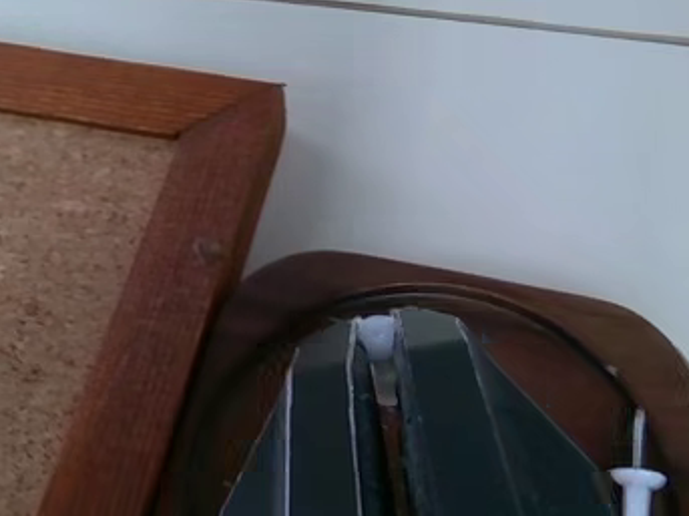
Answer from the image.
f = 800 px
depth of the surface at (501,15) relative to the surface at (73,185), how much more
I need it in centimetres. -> around 4.2 cm
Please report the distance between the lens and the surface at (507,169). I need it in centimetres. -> around 16.8 cm
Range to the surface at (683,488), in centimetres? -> around 12.1 cm
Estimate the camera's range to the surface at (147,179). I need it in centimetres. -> around 15.0 cm
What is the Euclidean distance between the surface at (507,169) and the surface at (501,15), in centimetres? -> around 4.5 cm
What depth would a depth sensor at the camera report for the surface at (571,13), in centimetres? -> around 19.2 cm
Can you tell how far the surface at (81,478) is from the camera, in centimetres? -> around 12.1 cm
